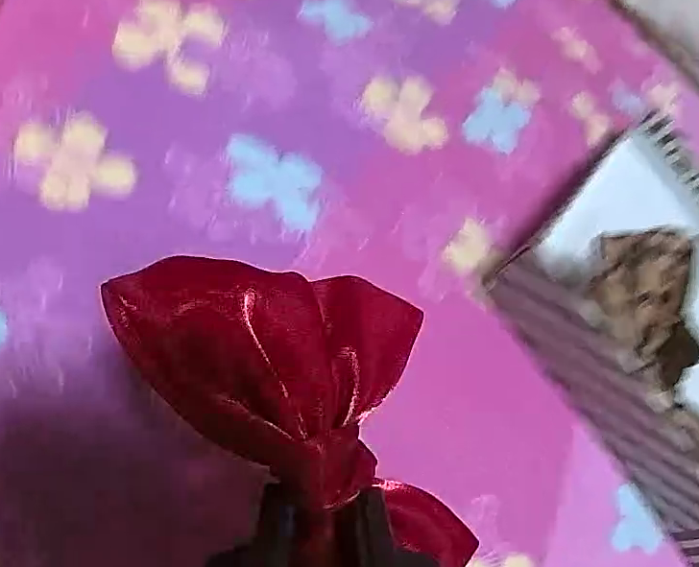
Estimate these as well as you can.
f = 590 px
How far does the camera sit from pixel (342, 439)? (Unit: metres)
Somewhere near 0.114 metres.
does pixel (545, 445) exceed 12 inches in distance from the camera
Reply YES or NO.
NO
